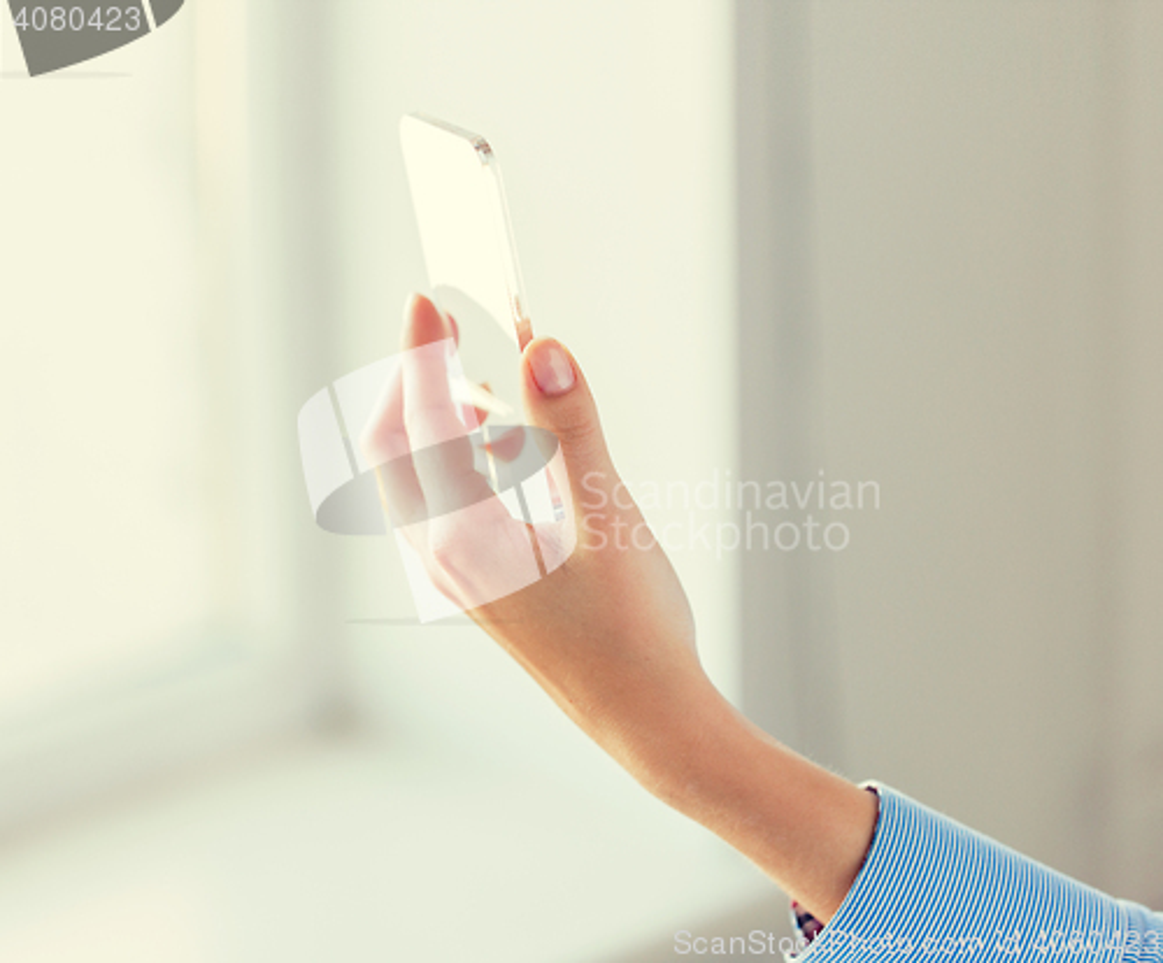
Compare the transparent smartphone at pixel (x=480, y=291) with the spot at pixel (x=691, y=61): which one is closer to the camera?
Should be the transparent smartphone at pixel (x=480, y=291).
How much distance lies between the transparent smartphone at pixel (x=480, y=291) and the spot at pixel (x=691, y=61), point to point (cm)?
Best guess: 21.3 centimetres.
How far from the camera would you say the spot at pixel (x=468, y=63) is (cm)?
Looks like 71.1 centimetres.
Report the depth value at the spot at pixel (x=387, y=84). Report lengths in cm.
It's 70.9 centimetres away.
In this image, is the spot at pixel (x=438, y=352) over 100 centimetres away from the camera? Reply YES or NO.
NO
